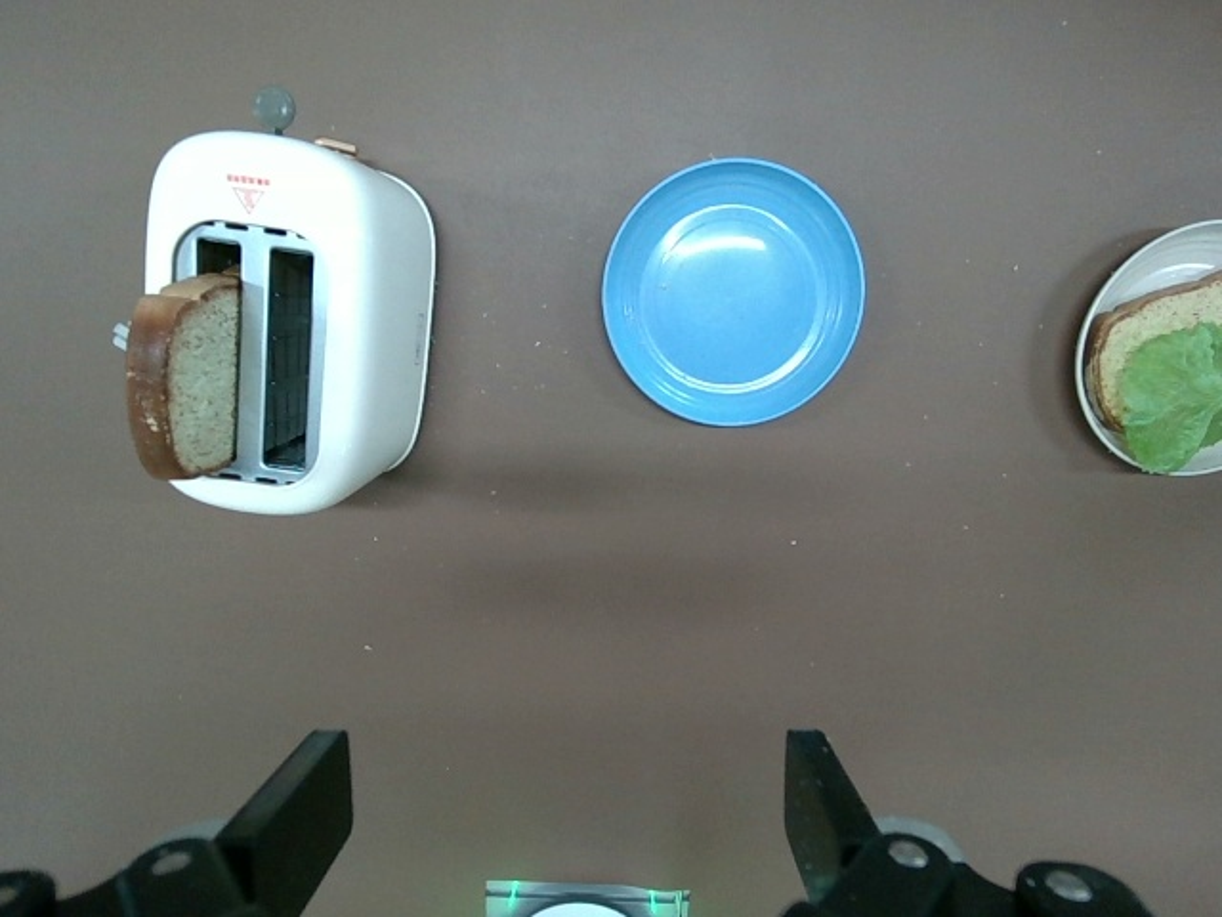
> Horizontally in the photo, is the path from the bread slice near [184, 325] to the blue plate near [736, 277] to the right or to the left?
Right
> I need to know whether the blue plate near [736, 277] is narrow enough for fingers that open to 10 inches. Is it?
Yes
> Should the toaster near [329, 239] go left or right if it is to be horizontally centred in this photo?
Right
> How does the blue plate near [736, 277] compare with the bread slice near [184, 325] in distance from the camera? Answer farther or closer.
Farther
